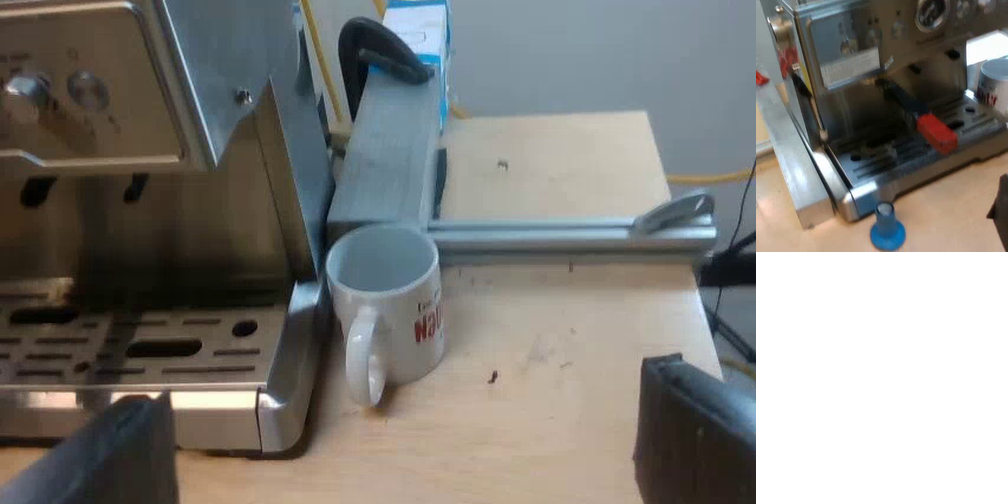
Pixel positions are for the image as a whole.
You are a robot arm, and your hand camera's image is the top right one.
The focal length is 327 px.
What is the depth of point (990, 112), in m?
0.564
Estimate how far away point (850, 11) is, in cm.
32.9
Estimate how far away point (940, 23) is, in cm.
38.5
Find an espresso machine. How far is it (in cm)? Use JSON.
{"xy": [893, 57], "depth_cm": 38.4}
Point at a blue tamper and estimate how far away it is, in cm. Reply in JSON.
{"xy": [887, 232], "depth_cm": 44.3}
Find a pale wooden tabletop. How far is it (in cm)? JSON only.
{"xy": [947, 208], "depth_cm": 49.5}
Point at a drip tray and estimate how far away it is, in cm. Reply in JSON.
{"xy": [931, 169], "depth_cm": 50.4}
